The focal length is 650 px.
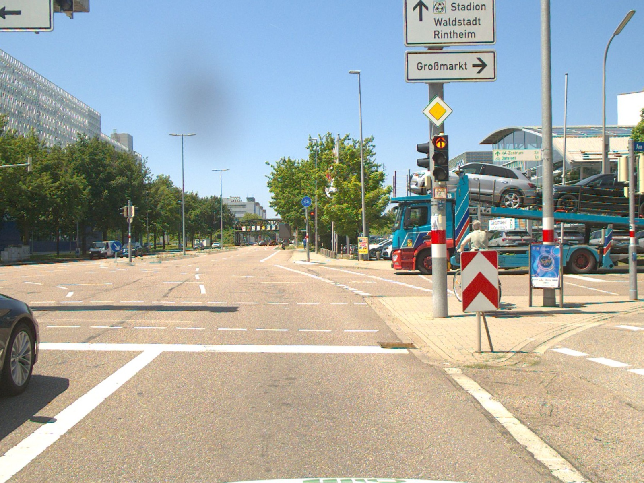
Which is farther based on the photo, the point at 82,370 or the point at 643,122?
the point at 643,122

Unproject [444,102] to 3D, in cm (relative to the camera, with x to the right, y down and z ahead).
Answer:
(227, -247, 1205)

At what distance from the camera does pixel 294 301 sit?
15109 millimetres

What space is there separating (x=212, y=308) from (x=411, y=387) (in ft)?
24.9

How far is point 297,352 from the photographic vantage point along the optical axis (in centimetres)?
866

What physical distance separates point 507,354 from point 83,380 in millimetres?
5124

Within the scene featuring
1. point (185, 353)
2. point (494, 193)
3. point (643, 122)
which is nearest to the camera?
point (185, 353)

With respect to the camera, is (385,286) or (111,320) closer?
(111,320)

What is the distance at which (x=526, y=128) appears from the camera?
59.0 metres

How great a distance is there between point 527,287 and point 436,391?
42.4 feet

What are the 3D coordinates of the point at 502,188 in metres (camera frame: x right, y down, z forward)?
(6.73, -1.88, 24.32)

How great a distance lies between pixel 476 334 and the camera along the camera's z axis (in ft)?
33.0

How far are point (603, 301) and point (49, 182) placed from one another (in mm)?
66370

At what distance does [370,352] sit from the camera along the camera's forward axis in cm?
873

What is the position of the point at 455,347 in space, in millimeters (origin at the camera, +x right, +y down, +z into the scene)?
(1822, 1384, 8863)

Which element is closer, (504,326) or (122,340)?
(122,340)

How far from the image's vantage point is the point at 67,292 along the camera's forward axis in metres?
18.0

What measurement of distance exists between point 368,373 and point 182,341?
10.8 ft

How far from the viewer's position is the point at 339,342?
30.6ft

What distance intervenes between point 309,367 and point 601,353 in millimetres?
3909

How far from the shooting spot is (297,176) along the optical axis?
70.9m

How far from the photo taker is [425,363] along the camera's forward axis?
796 centimetres

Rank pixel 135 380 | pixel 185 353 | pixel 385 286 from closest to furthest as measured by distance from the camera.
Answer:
1. pixel 135 380
2. pixel 185 353
3. pixel 385 286
